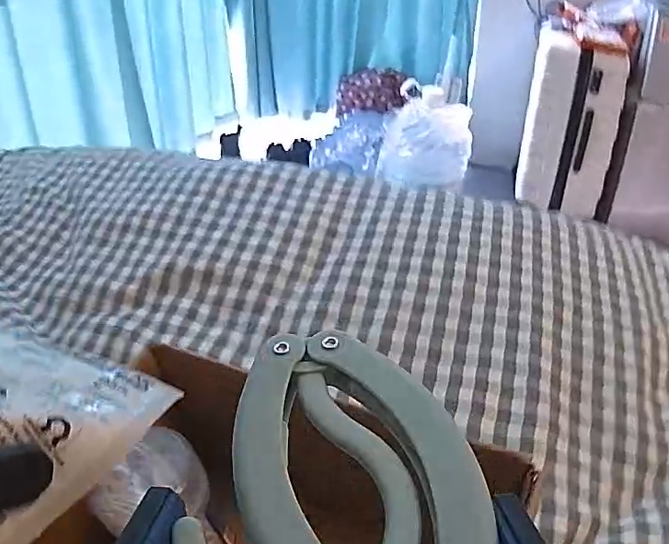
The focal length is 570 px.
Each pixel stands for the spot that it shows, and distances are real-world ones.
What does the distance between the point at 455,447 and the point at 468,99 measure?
2.119 metres

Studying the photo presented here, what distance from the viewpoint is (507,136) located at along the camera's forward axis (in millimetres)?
2060

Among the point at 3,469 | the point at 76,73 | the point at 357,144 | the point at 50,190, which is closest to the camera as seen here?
the point at 3,469

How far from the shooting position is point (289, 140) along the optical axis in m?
2.167

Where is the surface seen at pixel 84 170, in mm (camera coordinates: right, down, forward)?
(-300, -130, 636)

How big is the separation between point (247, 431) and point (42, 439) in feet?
0.231

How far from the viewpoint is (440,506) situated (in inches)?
3.90

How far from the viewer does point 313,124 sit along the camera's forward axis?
7.422ft

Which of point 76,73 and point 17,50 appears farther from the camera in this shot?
point 76,73

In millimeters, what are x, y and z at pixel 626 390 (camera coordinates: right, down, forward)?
(228, 86, 394)

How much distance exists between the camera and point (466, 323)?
0.443 metres

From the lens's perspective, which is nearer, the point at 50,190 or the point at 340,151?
the point at 50,190

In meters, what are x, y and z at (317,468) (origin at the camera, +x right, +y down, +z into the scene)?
(-0.009, 0.110, 0.305)

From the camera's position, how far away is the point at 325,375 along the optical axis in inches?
5.23

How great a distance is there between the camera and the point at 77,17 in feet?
4.103

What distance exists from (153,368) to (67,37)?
126.9 cm

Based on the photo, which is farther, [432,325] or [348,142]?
[348,142]

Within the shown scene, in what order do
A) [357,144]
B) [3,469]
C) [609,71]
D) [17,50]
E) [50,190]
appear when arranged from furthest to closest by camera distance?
[357,144], [609,71], [17,50], [50,190], [3,469]

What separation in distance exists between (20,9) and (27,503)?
132.2 cm

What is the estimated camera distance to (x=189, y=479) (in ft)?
0.823

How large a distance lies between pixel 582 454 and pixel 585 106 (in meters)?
1.469

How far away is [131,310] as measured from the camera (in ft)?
1.521

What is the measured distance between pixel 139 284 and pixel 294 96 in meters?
1.969
